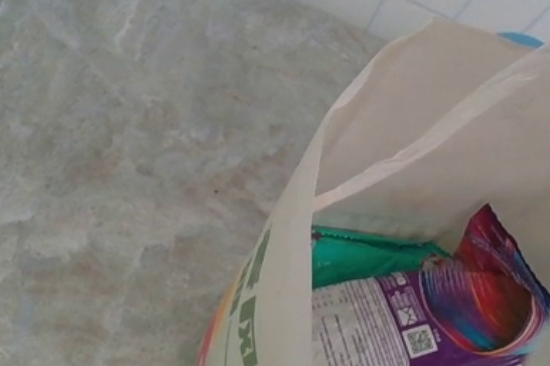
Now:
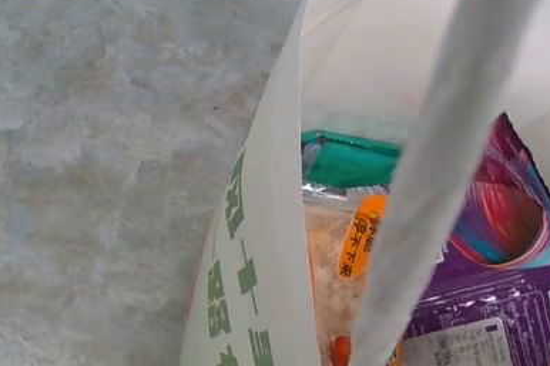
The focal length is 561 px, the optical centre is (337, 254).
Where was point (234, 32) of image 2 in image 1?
[235, 116]
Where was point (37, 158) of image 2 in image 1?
[45, 248]
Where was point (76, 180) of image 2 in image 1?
[82, 268]
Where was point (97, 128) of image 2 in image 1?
[103, 216]
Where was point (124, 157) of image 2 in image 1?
[129, 243]
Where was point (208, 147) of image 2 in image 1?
[210, 230]
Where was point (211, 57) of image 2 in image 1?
[213, 142]
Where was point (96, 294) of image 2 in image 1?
out of view
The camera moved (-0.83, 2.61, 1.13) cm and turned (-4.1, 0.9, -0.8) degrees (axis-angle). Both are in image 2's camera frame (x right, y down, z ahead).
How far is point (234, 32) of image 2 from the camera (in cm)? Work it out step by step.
Same point in image 1: (235, 116)
Lens distortion: small
With the camera's turn undone = (235, 116) rotated by (4.1, -0.9, 0.8) degrees = (226, 71)
Shift in y = 71 - 32 = 39 px
Pixels from centre = 71 - 254 = -183 px
Depth = (focal length × move down - pixels from centre × move ahead) / shift = (561 × 2.61 - (-183) × 1.13) / 39 = (1464.21 - (-206.79)) / 39 = 1671 / 39 = 42.8 cm
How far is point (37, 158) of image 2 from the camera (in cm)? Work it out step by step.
Same point in image 1: (45, 248)
Lens distortion: small
With the camera's turn undone = (45, 248) rotated by (4.1, -0.9, 0.8) degrees = (33, 203)
Shift in y = 203 - 158 = 45 px
Pixels from centre = 203 - 254 = -51 px
Depth = (focal length × move down - pixels from centre × move ahead) / shift = (561 × 2.61 - (-51) × 1.13) / 45 = (1464.21 - (-57.63)) / 45 = 1521.84 / 45 = 33.8 cm
